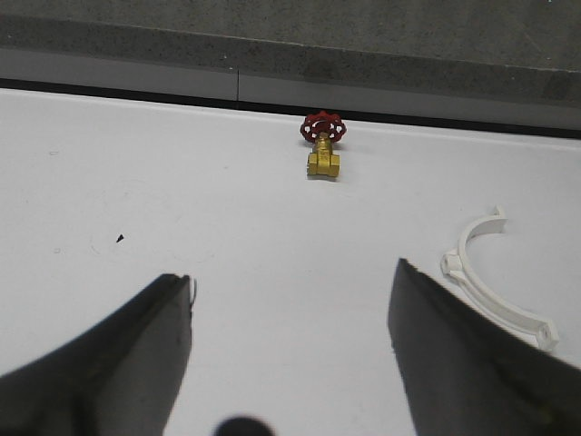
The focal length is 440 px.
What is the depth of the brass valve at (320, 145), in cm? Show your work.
Real size: about 7.1 cm
Edge pixels: (315, 175), (326, 113)
Size in pixels = sqrt((326 - 315)^2 + (175 - 113)^2) = 63 px
Distance from the camera = focal length * real size / size in pixels = 440 * 7.1 / 63 = 49.6 cm
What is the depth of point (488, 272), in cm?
41.3
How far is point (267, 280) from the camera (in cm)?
38.5
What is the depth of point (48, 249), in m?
0.389
